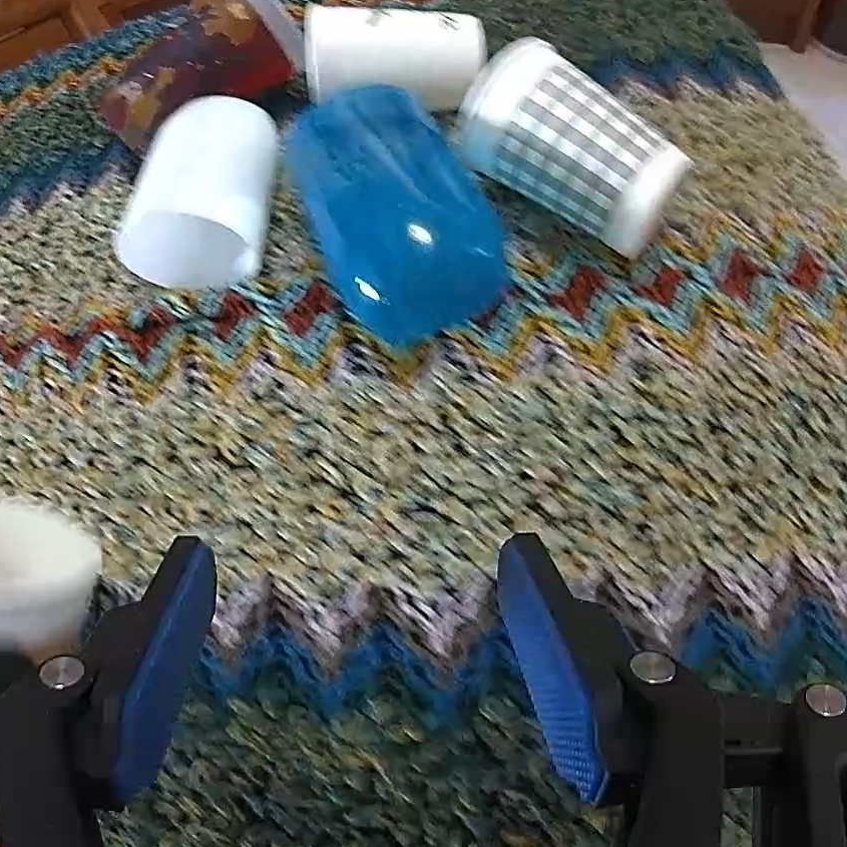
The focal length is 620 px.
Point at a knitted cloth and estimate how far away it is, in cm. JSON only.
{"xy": [714, 424], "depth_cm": 21.8}
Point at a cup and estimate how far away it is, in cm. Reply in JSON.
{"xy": [536, 125], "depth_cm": 22.4}
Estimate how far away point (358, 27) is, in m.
0.268
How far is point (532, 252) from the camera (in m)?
0.267
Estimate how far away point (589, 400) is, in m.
0.233
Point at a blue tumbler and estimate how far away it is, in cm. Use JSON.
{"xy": [408, 234], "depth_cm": 22.4}
